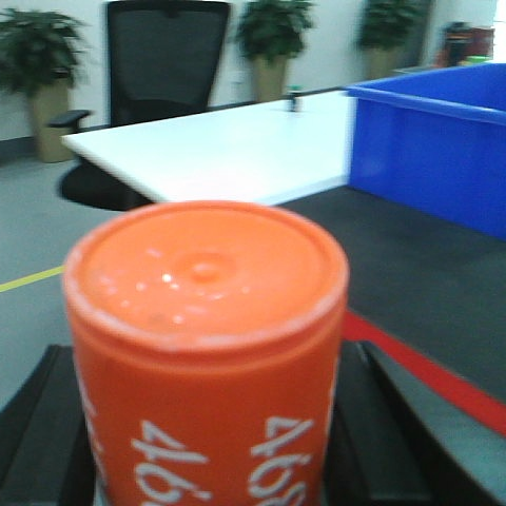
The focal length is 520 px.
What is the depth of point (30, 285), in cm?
234.0
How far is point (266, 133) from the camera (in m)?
1.364
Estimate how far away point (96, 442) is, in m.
0.079
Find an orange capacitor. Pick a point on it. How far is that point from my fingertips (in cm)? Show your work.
Where the fingertips would meet: at (204, 365), depth ≈ 12.0 cm
Orange capacitor: at (205, 349), depth ≈ 7.0 cm
Forward = object depth - fingertip depth = 7.0 - 12.0 = -5.0 cm
Right of the fingertips ≈ 0.0 cm
Down from the fingertips ≈ -1.5 cm
Total distance = √(forward² + right² + down²) = √((-5.0)² + 0.0² + (-1.5)²) = 5.2 cm
